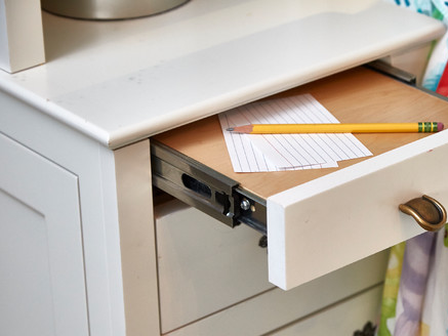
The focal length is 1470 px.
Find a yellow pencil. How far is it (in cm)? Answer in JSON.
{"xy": [338, 128], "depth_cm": 124.8}
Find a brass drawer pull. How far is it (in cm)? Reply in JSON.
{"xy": [425, 212], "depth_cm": 116.5}
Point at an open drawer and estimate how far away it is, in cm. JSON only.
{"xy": [355, 186], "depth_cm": 112.7}
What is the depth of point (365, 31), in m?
1.383
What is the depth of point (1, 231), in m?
1.381
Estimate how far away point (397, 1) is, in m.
1.457
